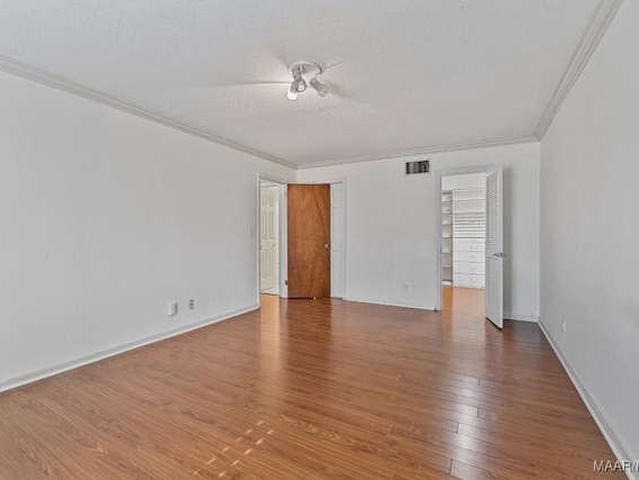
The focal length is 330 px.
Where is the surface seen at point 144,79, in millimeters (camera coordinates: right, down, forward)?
(-1446, -1323, 2668)

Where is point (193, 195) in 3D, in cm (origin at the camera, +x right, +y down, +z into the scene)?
(-152, -54, 393)

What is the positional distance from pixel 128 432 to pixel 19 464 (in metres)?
0.49

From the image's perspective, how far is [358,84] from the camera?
2.84 meters

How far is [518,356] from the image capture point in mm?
3152

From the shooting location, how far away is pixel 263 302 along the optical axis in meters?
5.56

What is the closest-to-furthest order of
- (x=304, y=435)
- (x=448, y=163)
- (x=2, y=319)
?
1. (x=304, y=435)
2. (x=2, y=319)
3. (x=448, y=163)

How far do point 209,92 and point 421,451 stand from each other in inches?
123

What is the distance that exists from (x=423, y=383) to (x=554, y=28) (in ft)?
8.33

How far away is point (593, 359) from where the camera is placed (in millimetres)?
2229

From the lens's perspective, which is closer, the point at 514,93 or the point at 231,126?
the point at 514,93

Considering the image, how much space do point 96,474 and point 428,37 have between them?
309 cm

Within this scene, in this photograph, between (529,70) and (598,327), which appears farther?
(529,70)

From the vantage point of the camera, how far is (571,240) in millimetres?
2733

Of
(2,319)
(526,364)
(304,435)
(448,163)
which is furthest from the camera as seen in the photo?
(448,163)

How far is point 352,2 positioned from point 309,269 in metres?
4.53

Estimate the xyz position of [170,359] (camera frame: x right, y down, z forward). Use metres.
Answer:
(-1.38, 1.10, 3.00)

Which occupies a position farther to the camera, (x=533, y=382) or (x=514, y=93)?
(x=514, y=93)

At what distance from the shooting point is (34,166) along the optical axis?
2516mm

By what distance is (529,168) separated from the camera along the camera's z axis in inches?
175

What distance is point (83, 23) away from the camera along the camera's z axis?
193 centimetres

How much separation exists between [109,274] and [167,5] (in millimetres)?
2347

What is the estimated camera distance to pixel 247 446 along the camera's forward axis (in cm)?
179
